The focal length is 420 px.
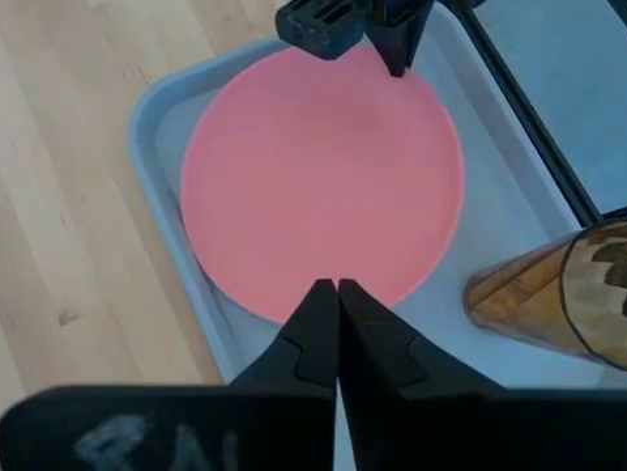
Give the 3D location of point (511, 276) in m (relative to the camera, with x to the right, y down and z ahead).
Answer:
(0.142, 0.030, 0.313)

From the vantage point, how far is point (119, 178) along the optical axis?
1.289 ft

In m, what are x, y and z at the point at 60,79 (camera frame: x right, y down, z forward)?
(-0.254, -0.157, 0.407)

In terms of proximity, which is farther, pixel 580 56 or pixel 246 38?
pixel 580 56

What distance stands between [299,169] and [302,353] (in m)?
0.32

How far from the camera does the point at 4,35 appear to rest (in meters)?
0.41

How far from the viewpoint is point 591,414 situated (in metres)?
0.04

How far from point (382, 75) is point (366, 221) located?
122mm

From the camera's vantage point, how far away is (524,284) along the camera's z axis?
29.0cm

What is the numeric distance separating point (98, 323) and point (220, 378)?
0.12m

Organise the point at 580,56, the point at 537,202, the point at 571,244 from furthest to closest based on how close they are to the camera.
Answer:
the point at 580,56 → the point at 537,202 → the point at 571,244

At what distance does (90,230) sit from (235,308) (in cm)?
15.4

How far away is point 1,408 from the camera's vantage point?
34.5 centimetres

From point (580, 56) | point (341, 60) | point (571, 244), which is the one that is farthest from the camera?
point (580, 56)

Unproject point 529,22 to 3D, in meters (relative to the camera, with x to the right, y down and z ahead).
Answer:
(0.754, -0.743, 1.526)

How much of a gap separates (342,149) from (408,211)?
0.08 m

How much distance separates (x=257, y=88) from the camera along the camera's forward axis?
1.218 feet

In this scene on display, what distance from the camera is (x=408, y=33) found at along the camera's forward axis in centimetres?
31.9

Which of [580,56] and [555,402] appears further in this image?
[580,56]

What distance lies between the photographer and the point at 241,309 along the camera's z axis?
38.5cm

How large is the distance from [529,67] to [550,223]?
1301 millimetres

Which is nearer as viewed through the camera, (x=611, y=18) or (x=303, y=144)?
(x=303, y=144)

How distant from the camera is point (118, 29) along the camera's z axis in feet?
1.39
